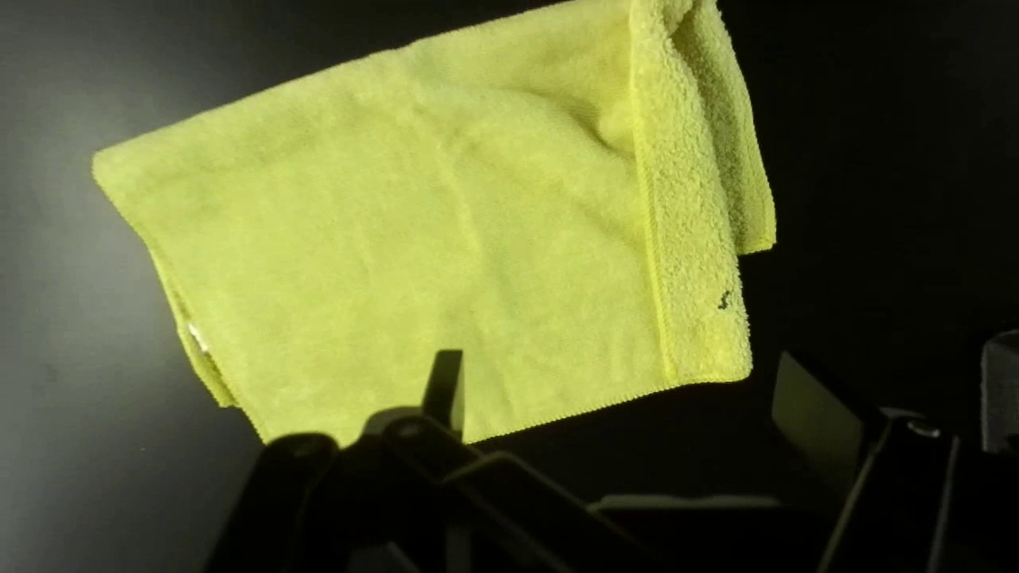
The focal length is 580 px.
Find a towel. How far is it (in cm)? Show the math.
Position in the image: (486, 193)
Edge pixels: (170, 302), (761, 165)
Size in pixels = √((761 - 170)² + (302 - 165)²) = 607 px
Actual size ≈ 30.6 cm
Depth = focal length · actual size / size in pixels = 580 · 30.6 / 607 = 29.2 cm
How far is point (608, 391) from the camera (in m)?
0.308
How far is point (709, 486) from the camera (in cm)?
34.4
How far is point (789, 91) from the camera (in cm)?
27.9
